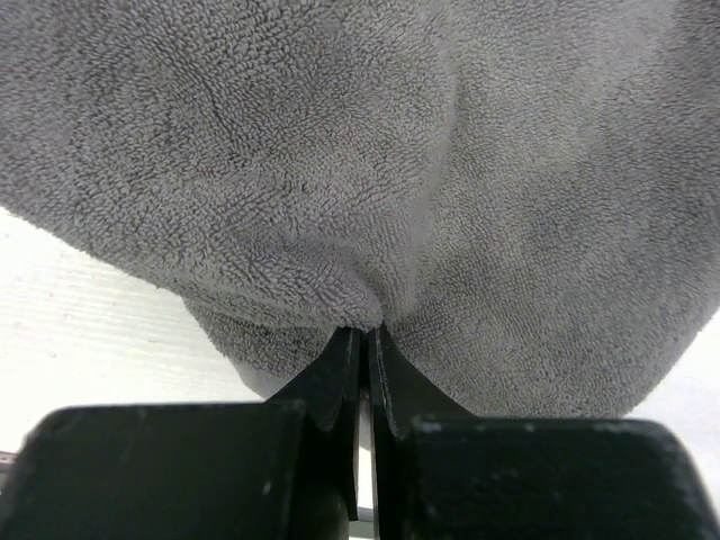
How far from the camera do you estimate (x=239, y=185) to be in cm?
12.5

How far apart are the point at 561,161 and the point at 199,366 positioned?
0.151 m

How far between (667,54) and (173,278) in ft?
0.521

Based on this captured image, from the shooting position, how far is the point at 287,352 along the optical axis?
150 millimetres

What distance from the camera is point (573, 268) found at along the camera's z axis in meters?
0.153

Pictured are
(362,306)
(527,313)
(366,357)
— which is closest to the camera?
(366,357)

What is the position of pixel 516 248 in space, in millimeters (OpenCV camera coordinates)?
(50, -10, 151)

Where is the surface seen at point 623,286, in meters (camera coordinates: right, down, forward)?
(0.090, 0.003, 0.154)

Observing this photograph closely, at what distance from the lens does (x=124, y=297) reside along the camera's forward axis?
0.160 m

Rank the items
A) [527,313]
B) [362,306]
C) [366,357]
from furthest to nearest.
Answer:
[527,313] → [362,306] → [366,357]

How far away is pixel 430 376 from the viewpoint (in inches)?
6.41

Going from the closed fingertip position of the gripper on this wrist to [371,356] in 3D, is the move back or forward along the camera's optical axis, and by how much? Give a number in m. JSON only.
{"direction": "back", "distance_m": 0.042}

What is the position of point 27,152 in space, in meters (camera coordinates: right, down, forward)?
(-0.089, -0.033, 0.114)

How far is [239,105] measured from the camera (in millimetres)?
119

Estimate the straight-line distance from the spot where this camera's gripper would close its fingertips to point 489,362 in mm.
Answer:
50

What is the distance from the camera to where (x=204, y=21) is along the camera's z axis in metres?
0.110

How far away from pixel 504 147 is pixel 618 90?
3.8 centimetres

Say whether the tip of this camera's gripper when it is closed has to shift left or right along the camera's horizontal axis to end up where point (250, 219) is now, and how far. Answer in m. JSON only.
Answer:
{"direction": "left", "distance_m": 0.032}

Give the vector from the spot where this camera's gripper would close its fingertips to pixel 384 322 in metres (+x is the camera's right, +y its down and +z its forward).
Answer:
(0.006, -0.003, 0.000)

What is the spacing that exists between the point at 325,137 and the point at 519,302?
0.087 m

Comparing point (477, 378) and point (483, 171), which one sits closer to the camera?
point (483, 171)

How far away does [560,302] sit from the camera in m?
0.157

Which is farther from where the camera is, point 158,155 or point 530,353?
point 530,353

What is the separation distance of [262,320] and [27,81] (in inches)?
3.45

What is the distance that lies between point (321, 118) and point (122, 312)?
0.104 meters

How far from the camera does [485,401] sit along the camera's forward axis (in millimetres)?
167

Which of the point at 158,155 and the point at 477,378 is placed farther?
the point at 477,378
